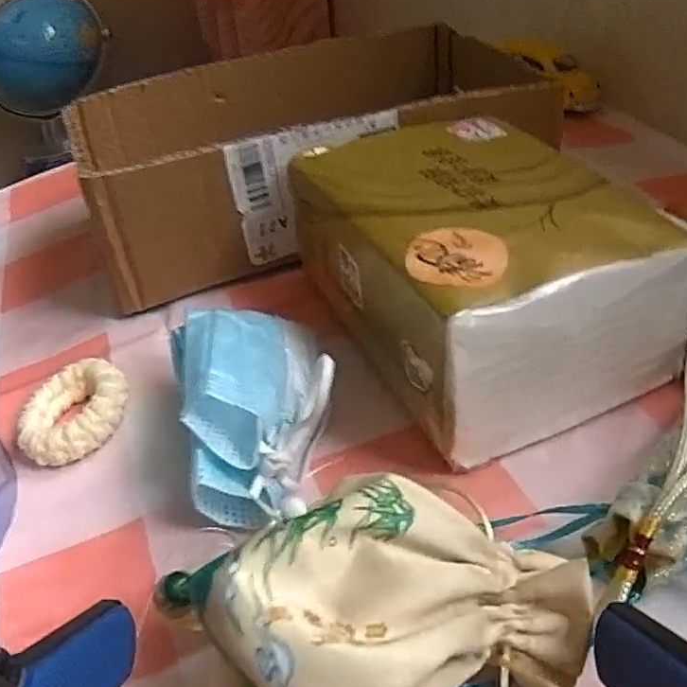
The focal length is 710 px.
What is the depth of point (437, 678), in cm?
13.8
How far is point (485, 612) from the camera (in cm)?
14.3
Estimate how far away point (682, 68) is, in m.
0.372
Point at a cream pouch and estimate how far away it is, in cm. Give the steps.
Pixel: (394, 610)
Edge pixels: (209, 636), (586, 567)
Size in pixels = √((586 - 209)² + (636 - 567)²) = 383 px
True size ≈ 8.0 cm
Distance from the camera = focal length · true size / size in pixels = 710 · 8.0 / 383 = 14.8 cm
